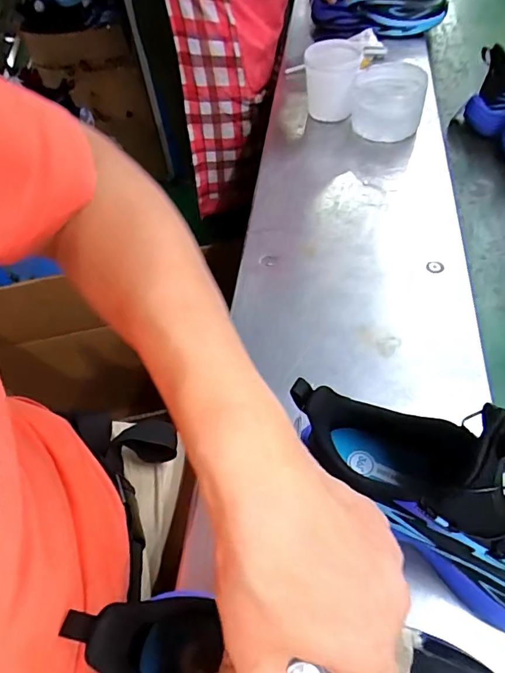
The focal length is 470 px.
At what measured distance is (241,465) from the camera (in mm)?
174

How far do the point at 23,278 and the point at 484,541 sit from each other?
776 mm

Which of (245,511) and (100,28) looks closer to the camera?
(245,511)

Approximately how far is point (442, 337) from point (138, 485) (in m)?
0.31

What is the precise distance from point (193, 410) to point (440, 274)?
386 mm

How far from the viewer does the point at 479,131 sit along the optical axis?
66.5 centimetres

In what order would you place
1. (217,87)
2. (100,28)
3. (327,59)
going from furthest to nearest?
(100,28)
(217,87)
(327,59)

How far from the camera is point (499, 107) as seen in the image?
0.62 meters

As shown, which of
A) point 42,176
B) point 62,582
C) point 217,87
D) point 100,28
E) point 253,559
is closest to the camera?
point 253,559

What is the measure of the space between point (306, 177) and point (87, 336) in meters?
0.57

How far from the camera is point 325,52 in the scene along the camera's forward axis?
2.046 feet

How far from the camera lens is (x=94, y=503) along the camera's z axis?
1.055 feet

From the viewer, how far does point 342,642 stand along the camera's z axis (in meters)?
0.17

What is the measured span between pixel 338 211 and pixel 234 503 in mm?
451

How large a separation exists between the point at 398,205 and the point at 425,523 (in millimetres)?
399

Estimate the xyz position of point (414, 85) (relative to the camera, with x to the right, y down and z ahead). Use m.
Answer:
(0.216, -0.336, 0.624)

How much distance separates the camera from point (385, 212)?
0.55 m

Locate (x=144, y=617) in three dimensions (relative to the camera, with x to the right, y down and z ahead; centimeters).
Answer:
(-5.8, 15.1, 25.1)

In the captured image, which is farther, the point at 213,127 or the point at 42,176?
the point at 213,127

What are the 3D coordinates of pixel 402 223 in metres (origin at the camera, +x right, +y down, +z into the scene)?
(0.171, -0.129, 0.531)

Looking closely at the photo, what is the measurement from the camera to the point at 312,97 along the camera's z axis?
2.229 ft

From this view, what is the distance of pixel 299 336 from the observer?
459 millimetres

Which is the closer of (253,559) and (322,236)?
(253,559)
